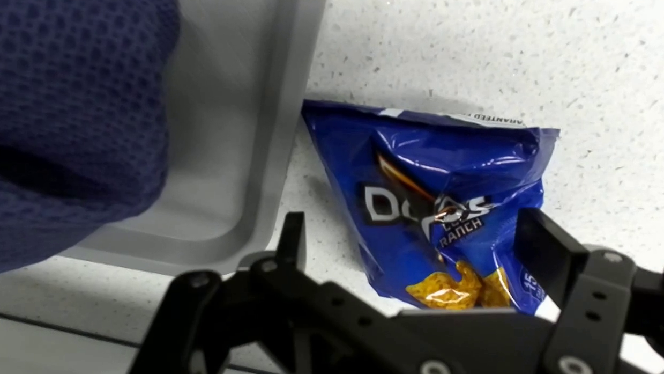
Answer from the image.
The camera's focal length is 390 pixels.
- Which of point (529, 136) and point (293, 291) is at the front, depth-wise?
- Weighing point (529, 136) against point (293, 291) for camera distance, the nearer is point (293, 291).
- Can you see whether the crumpled blue chip bag at (419, 169) or point (398, 364) is farther from the camera?
- Between the crumpled blue chip bag at (419, 169) and point (398, 364), the one lying at greater depth is the crumpled blue chip bag at (419, 169).
- How far is point (234, 91) located from the crumpled blue chip bag at (419, 169) in millimeters? A rough figure will do.
- The vector from point (234, 91) to the crumpled blue chip bag at (419, 169) has a length of 99mm.
- Compute the norm of the vector from point (84, 78) to point (293, 291). Report lengths in millimeters. A rough figure will do.
- Measured point to point, point (84, 78) and point (293, 291) are 96mm apart.
- What's the camera depth reading for point (84, 78) in millimeters? A rough figure will do.
- Point (84, 78) appears at a camera distance of 125mm.
- Where along the depth axis is point (326, 81), counting from the camera in millimeters? A rough figure will do.
- The camera is separated from point (326, 81) by 192mm.
